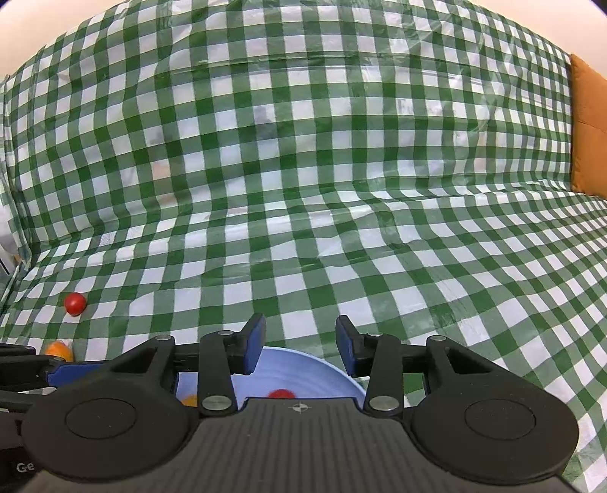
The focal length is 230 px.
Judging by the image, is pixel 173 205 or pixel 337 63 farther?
pixel 173 205

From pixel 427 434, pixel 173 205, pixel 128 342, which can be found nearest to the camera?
pixel 427 434

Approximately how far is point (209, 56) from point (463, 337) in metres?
0.465

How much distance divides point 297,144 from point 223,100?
12.7cm

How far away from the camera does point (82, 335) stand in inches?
9.21

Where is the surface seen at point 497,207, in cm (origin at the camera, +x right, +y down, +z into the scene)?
(36.9, -8.7, 40.7)

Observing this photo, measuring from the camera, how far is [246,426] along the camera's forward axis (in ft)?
0.171

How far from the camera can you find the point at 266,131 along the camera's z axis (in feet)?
1.148

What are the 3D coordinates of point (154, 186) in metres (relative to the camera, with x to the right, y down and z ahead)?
(-0.227, -0.102, 0.353)

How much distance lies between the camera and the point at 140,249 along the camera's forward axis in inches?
13.76

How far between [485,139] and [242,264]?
19.32 inches

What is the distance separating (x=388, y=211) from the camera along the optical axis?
38.7 cm

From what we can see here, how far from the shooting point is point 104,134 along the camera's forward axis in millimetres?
293

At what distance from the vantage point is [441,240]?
346mm

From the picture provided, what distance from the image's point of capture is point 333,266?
0.314 meters

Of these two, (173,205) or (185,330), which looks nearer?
(185,330)

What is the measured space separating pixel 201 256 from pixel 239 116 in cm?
20.2
